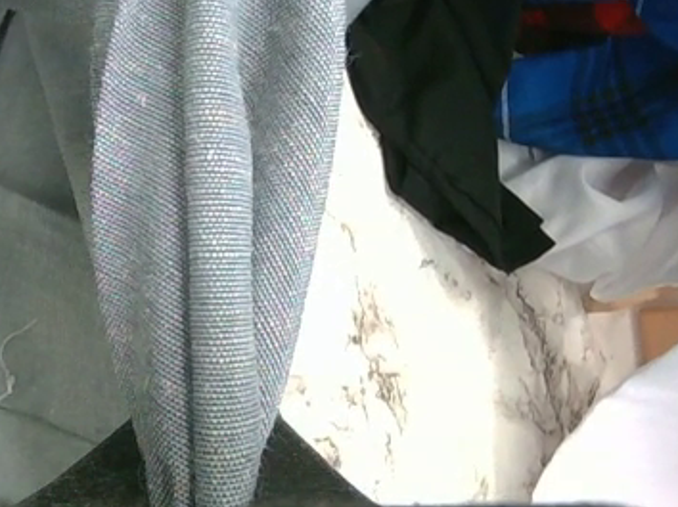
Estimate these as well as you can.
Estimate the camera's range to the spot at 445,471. The estimated depth of the spot at 445,471 from the camera is 48.4 cm.
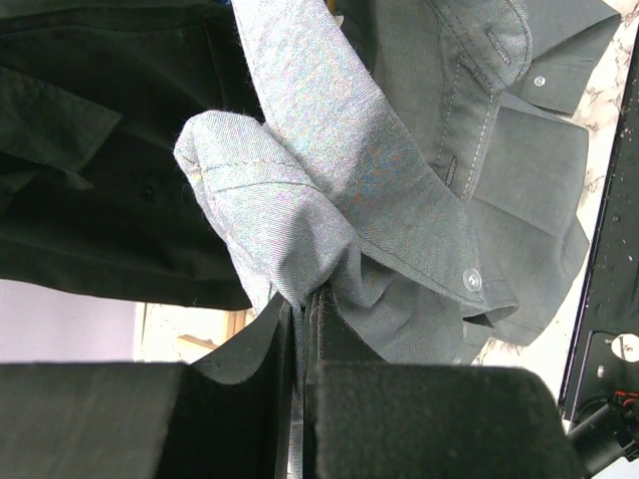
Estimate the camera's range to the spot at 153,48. The estimated depth of the spot at 153,48 from the camera is 27.3 cm.
